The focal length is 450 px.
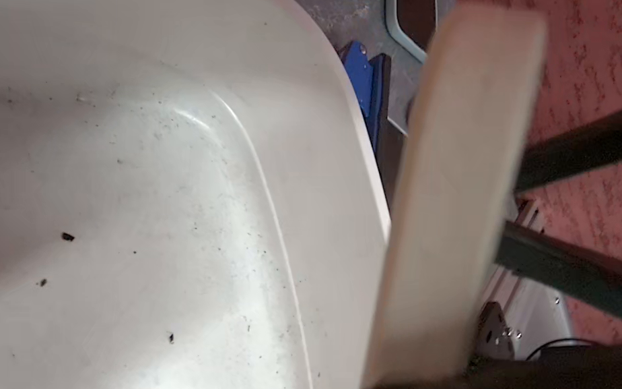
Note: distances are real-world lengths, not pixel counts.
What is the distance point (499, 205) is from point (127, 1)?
161 millimetres

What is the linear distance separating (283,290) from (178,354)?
6.9 cm

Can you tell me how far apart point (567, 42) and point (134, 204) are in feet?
1.741

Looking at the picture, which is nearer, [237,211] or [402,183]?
[402,183]

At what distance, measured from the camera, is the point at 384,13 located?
411mm

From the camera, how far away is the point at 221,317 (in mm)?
238

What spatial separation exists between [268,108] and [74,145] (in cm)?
9.3

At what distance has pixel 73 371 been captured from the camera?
0.611ft

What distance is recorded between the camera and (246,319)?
0.814 feet

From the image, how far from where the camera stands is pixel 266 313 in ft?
0.846

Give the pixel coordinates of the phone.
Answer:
[456, 177]

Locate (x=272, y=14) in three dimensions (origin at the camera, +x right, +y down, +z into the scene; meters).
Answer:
(-0.016, -0.071, 0.199)

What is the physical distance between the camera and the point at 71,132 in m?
0.203

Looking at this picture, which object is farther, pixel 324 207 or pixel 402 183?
pixel 324 207

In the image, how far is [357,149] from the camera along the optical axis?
224mm

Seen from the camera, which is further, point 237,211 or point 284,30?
point 237,211

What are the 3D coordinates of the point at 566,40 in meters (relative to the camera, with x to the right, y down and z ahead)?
(0.303, -0.169, 0.536)

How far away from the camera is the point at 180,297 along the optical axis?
0.737 feet
